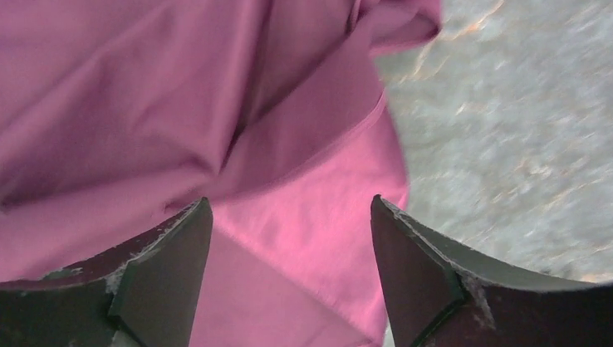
How far is point column 587, row 240 beyond point column 232, row 283 as seen from the camera?
=> 9.7 cm farther.
By what amount is point column 453, row 93 deeper than point column 385, row 224?
=> 17.1 cm, approximately.
Depth of point column 203, row 155 from the viewer?
=> Around 24.3 cm.
Give the depth of point column 342, row 66 relative to the camera.
=> Somewhere near 22.8 cm.
Guess how far point column 157, row 82 is from the lens.
=> Point column 157, row 82 sits about 23.3 cm away.
Distance of point column 157, row 82 relative to point column 342, row 66?
=> 12.2 cm
